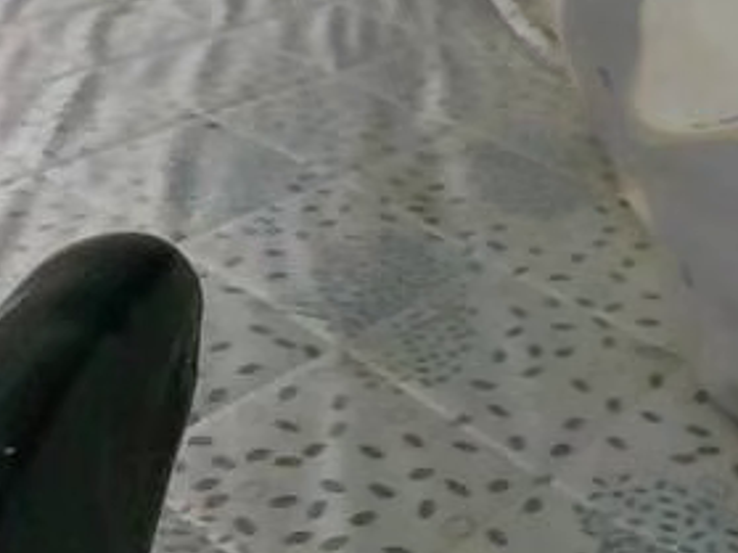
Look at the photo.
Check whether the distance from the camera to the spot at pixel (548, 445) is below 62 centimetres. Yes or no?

yes

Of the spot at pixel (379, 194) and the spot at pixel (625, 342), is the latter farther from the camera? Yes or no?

no

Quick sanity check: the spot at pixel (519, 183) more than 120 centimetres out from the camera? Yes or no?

no

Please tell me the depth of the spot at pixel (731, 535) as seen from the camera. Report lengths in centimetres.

34.1

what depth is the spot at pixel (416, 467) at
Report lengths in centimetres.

36.7

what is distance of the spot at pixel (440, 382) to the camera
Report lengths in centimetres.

40.6

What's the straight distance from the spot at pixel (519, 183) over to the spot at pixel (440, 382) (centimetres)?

17.4

